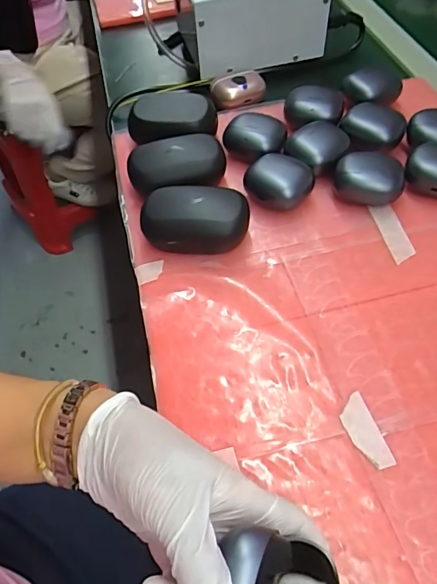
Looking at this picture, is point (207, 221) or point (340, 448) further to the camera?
point (207, 221)

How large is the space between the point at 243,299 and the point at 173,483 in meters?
0.16

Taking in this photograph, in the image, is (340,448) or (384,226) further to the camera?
(384,226)

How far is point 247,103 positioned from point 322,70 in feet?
0.39

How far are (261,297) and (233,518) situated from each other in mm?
161

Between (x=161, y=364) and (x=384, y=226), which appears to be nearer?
(x=161, y=364)

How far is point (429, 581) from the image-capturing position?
9.11 inches

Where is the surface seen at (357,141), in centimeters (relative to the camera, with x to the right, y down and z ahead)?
(13.2, -14.2, 41.9)

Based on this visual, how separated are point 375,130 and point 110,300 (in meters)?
1.04

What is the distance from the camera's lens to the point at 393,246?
357mm

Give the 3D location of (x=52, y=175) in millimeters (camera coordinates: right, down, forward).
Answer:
(-436, -305, 1160)

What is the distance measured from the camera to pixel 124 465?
0.693ft

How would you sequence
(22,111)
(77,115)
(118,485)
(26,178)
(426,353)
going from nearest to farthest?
(118,485), (426,353), (22,111), (77,115), (26,178)

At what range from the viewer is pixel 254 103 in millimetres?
480

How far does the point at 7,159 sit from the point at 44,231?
0.712 ft

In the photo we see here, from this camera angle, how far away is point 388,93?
1.469 feet

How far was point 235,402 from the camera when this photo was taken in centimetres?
29.2

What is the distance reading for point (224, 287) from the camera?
1.132 ft

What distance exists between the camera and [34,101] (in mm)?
642

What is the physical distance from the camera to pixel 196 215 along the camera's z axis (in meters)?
0.34

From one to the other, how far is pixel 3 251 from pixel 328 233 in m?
1.27

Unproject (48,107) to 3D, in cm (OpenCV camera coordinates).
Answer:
(-24.6, -26.7, 64.2)

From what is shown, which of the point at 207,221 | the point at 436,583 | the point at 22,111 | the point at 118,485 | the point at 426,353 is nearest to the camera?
the point at 118,485
